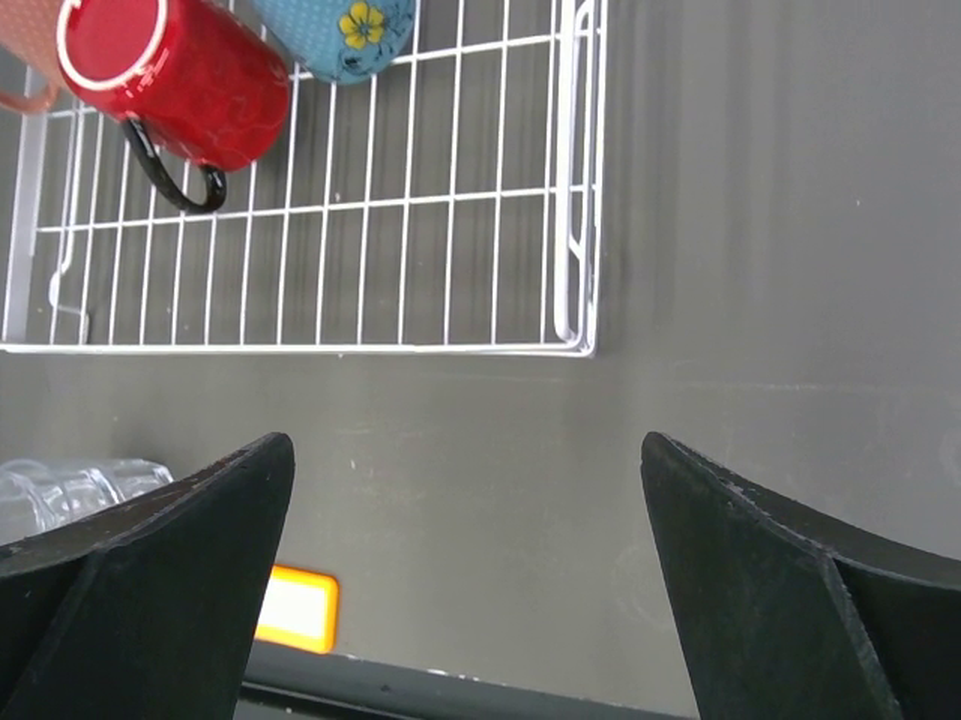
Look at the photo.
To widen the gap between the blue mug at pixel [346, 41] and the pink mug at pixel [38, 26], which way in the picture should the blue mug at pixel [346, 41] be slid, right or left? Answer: right
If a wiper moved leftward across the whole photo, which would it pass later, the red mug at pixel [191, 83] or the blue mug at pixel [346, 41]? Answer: the red mug
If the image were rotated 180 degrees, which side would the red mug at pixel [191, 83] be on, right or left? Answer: right
